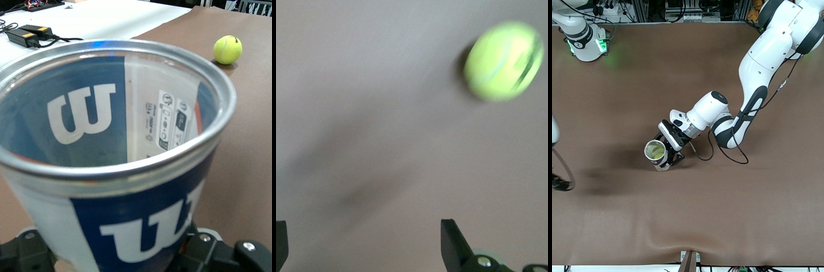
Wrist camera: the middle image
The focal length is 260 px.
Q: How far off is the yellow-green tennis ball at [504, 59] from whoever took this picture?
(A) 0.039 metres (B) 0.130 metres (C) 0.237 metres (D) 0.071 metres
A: (C) 0.237 metres
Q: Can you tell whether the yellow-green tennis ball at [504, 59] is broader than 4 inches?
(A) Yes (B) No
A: (B) No
